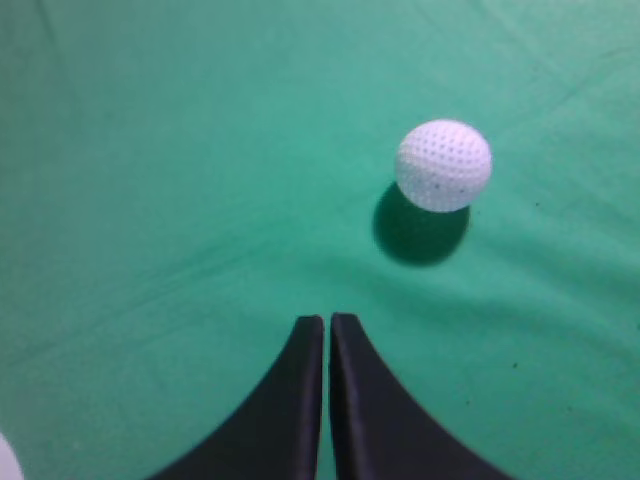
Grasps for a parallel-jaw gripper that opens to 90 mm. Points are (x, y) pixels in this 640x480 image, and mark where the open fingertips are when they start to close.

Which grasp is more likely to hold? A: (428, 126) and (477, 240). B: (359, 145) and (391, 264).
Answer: A

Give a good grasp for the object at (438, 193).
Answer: [[370, 167], [507, 200]]

